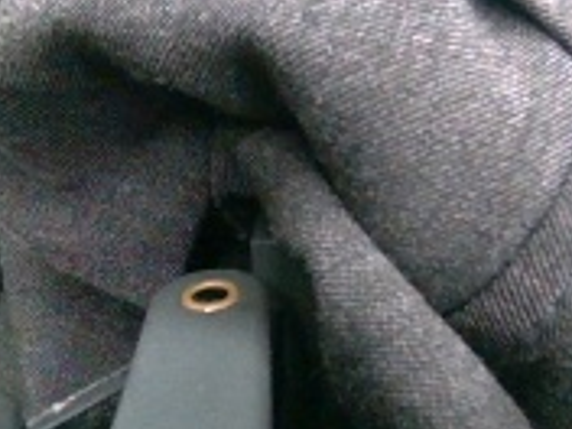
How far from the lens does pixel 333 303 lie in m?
0.070

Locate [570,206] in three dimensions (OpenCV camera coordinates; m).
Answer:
(0.029, -0.001, 0.068)

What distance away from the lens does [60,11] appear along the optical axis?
2.81 inches

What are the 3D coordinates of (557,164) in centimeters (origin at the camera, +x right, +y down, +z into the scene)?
(2.7, -0.5, 6.8)

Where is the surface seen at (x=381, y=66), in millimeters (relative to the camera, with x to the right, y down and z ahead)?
(9, -14, 66)

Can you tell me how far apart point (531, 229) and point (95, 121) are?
49 millimetres

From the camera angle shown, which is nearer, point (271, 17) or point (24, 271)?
point (271, 17)

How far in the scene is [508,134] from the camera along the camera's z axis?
2.64 inches

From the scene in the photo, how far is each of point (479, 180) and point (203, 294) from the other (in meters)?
0.032

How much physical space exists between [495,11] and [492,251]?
0.96 inches

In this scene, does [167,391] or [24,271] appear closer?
[167,391]

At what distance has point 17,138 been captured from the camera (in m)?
0.081

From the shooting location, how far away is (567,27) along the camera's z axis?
0.069 meters

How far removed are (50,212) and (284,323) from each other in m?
0.031

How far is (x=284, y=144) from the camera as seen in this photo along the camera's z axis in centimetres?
7.6

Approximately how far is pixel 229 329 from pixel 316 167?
0.74 inches

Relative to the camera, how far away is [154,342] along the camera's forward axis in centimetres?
7.0

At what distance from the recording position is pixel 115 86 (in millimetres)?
78

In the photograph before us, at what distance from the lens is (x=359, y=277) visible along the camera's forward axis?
0.227 ft
